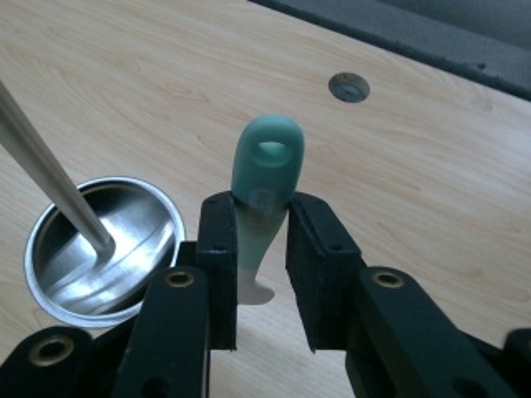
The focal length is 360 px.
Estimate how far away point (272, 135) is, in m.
0.089
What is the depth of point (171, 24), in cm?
48.0
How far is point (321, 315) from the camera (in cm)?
7.9
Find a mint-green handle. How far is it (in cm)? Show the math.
Position in the image: (271, 143)
Edges: (236, 156), (299, 171)
Size in the image = √((299 − 236)² + (171 − 156)²) = 65 px
Actual size ≈ 1.7 cm
Depth = focal length × actual size / size in the image = 360 × 1.7 / 65 = 9.4 cm
